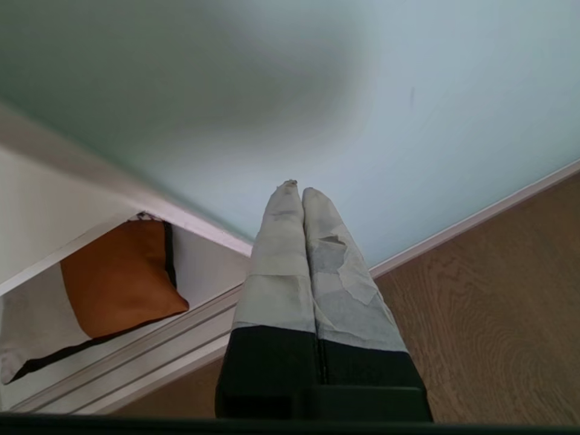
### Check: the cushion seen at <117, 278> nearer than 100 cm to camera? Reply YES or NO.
YES

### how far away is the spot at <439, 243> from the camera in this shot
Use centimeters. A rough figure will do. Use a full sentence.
The spot at <439, 243> has a depth from the camera of 79 cm.

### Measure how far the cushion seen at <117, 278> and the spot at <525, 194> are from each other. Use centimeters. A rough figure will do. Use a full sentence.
Going straight from the cushion seen at <117, 278> to the spot at <525, 194> covers 79 cm.

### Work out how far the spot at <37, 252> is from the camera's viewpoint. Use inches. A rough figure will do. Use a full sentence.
The distance from the camera to the spot at <37, 252> is 14 in.

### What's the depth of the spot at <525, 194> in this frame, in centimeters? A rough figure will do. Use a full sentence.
The camera sees the spot at <525, 194> at a depth of 78 cm.

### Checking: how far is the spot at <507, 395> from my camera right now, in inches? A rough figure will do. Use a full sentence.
From the viewpoint of this photo, the spot at <507, 395> is 28 in away.

